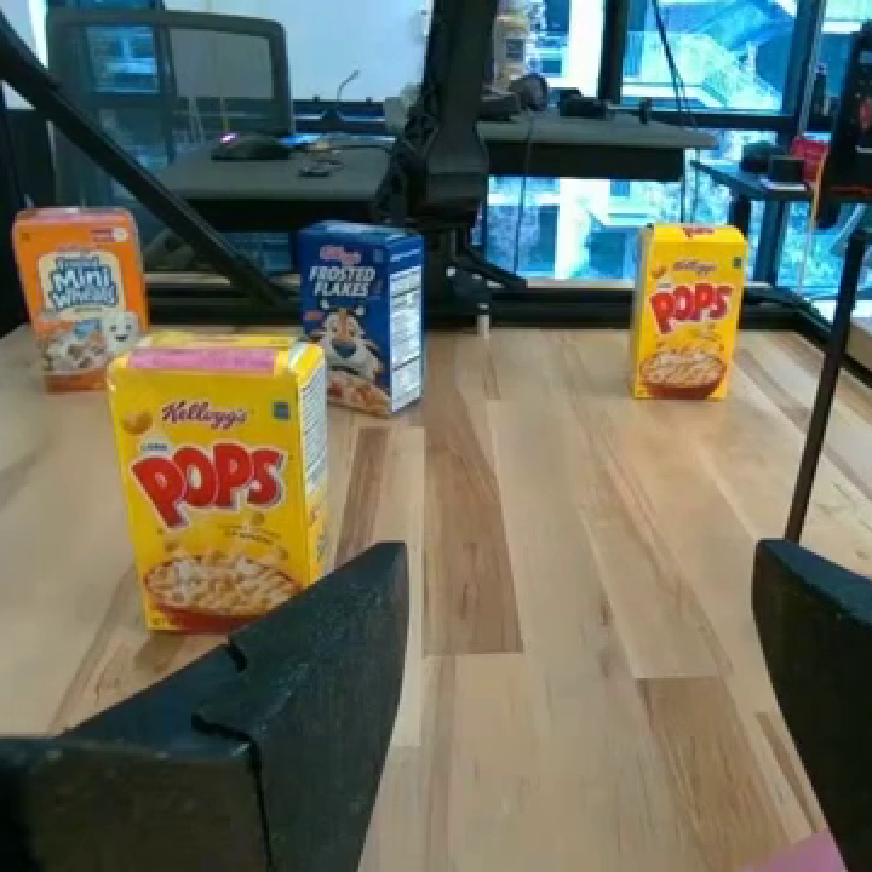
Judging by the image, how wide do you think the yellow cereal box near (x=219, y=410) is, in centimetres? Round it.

8 centimetres

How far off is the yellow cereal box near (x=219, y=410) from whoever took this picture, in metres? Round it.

0.30 metres

